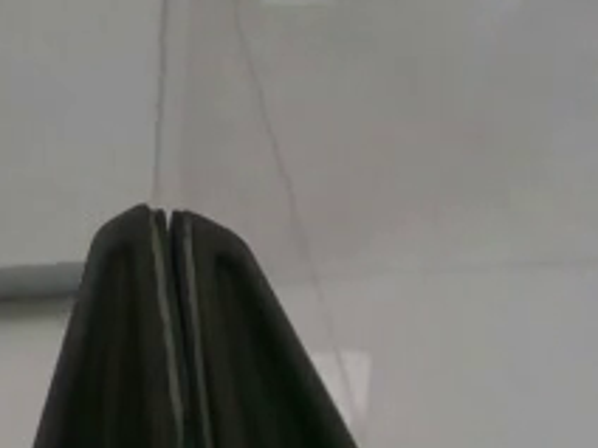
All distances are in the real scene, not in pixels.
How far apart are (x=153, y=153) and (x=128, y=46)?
0.105 m

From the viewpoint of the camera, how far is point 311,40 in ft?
3.900

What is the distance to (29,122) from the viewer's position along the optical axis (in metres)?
0.669

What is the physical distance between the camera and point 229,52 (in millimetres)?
1155

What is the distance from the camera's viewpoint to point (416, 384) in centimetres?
87.4

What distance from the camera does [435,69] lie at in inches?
46.38

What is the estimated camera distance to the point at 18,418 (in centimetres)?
78.6

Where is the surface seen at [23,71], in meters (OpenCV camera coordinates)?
(-0.194, -0.109, 0.635)

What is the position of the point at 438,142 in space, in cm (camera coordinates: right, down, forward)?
(14.8, -9.0, 109.5)

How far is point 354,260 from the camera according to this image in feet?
3.151

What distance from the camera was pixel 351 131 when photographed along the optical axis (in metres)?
1.088

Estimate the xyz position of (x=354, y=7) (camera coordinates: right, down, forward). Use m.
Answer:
(0.063, -0.279, 1.246)

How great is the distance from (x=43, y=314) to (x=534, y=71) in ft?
2.204

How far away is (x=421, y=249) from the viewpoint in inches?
38.78
